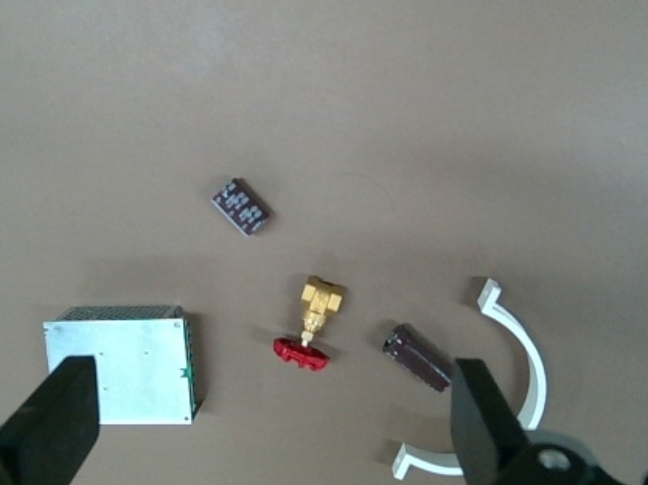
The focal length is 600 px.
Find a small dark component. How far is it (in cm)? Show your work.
Pixel: (241, 205)
Opposite edges: (224, 188), (263, 227)
Size in pixels = √((263 − 224)² + (227 − 188)²) = 55 px
Actual size ≈ 4.9 cm
Depth = focal length × actual size ÷ size in pixels = 600 × 4.9 ÷ 55 = 53.5 cm
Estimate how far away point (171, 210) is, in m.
0.555
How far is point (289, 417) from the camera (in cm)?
56.7
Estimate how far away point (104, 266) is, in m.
0.566
